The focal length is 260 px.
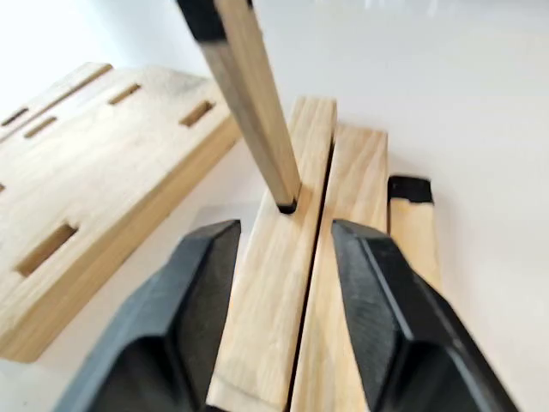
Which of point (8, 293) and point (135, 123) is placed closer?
point (8, 293)

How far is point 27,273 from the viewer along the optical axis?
0.151 metres

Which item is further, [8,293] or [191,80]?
[191,80]

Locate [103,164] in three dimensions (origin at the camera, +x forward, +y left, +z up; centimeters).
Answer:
(19.0, 12.8, 3.9)

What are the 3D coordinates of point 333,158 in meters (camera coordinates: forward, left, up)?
(0.178, -0.037, 0.041)

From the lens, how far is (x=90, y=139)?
0.682 ft

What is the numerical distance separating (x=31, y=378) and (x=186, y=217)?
0.120 metres

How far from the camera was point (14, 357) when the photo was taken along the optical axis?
0.135 metres

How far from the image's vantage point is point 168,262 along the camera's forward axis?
6.6cm

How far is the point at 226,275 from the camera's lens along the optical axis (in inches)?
3.33

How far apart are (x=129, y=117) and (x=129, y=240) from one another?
0.113 m

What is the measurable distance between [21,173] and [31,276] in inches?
3.90

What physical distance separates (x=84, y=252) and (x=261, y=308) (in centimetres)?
10.9

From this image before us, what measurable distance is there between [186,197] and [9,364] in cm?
13.7

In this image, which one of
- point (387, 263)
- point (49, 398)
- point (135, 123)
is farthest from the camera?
point (135, 123)

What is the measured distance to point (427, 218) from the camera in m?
0.162

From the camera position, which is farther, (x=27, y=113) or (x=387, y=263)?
(x=27, y=113)

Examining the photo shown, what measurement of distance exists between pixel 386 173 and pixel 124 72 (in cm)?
27.0

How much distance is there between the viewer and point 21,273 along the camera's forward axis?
5.93 inches

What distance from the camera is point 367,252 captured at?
2.73 inches

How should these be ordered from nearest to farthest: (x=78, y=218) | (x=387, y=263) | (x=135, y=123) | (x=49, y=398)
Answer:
(x=387, y=263)
(x=49, y=398)
(x=78, y=218)
(x=135, y=123)

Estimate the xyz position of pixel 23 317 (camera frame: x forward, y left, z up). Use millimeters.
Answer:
(134, 133, -52)

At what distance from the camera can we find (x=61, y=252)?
15.3 centimetres
